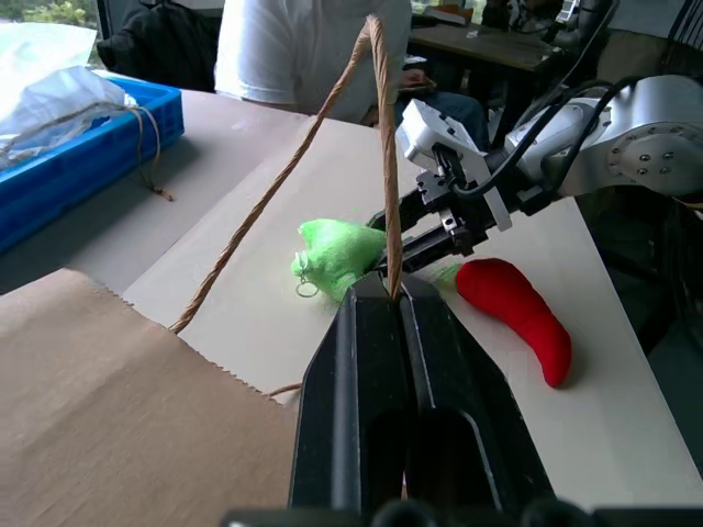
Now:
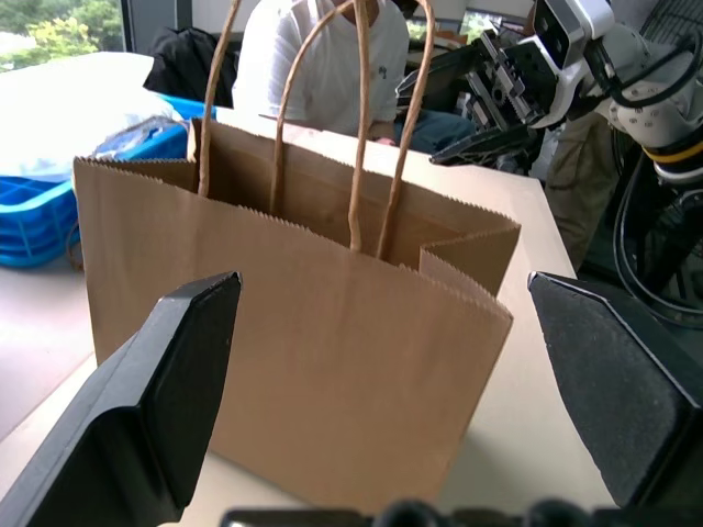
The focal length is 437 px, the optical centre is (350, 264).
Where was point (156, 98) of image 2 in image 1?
[103, 80]
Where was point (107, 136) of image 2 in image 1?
[25, 129]
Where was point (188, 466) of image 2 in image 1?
on the gripper
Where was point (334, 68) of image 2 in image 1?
[326, 45]
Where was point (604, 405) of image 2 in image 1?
on the gripper
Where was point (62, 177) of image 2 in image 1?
out of view
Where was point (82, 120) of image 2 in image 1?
out of view
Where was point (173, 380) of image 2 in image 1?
on the gripper
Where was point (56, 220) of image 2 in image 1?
out of view
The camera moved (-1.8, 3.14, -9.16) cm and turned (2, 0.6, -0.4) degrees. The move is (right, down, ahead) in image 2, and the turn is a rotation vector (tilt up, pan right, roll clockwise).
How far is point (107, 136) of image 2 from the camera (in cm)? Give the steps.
In image 1: (25, 129)
Lens distortion: small
With the camera's turn undone = (25, 129) rotated by (-2, -0.6, 0.4) degrees = (22, 142)
Disparity in x = 22 - 107 = -85 px
Pixels from centre = 22 - 350 = -328 px
Depth = (focal length × move right - pixels from centre × move ahead) / disparity = (437 × (-1.8) - (-328) × (-9.16)) / (-85) = (-786.6 - 3004.48) / (-85) = -3791.08 / (-85) = 44.6 cm
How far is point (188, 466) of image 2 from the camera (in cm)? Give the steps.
In image 1: it moves with the camera, so can't triangulate
Depth ≈ 7.1 cm
